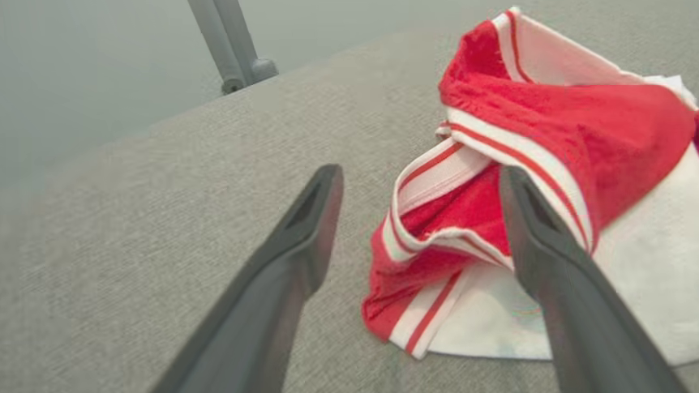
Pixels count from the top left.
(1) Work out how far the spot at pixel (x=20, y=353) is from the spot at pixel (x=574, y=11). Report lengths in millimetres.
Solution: 527 mm
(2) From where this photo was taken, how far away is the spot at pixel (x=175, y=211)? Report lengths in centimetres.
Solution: 26.1 cm
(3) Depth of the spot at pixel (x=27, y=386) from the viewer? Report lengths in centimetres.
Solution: 19.7 cm
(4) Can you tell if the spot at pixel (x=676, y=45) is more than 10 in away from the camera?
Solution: Yep
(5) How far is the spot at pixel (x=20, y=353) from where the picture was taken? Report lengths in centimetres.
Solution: 21.0 cm
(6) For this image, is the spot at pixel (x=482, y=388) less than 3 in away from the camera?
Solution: Nope
